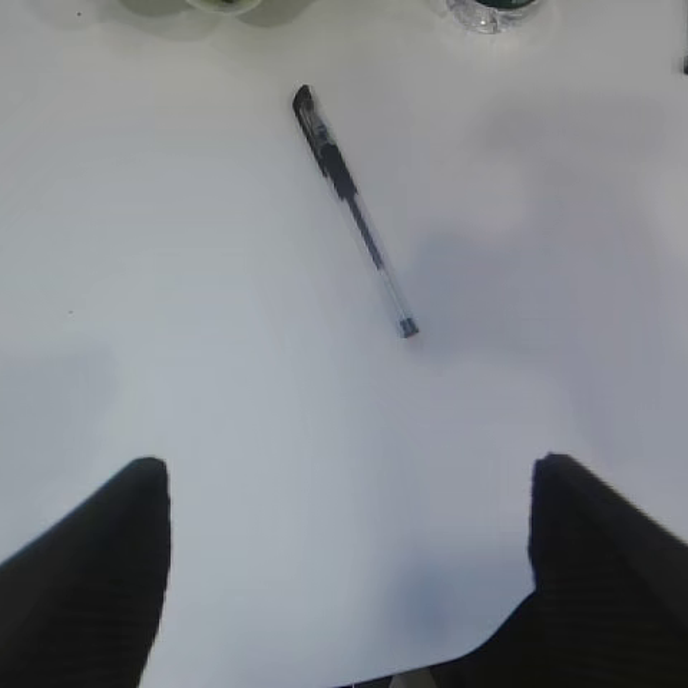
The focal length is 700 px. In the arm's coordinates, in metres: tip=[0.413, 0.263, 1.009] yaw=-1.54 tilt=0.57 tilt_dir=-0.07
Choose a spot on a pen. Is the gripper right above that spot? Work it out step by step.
Pen: pixel (327, 154)
Where the gripper would land: (314, 479)
Offset right in the picture ≈ 0.003 m
Offset up in the picture ≈ 0.173 m
Picture right, in the arm's axes = (cos(yaw), sin(yaw)) = (cos(-1.54), sin(-1.54)) = (0.031, -1.000)
Picture up, in the arm's axes = (-sin(yaw), cos(yaw)) = (1.000, 0.031)
Move = offset right × picture right + offset up × picture up = 0.003 × (0.031, -1.000) + 0.173 × (1.000, 0.031) = (0.173, 0.002) m
New position = tip + move = (0.413, 0.263) + (0.173, 0.002) = (0.586, 0.265) m
Length of the move = √(0.173² + 0.002²) = 0.173 m
Lined up (within 0.02 m)? 0.173 ≥ 0.02, so no
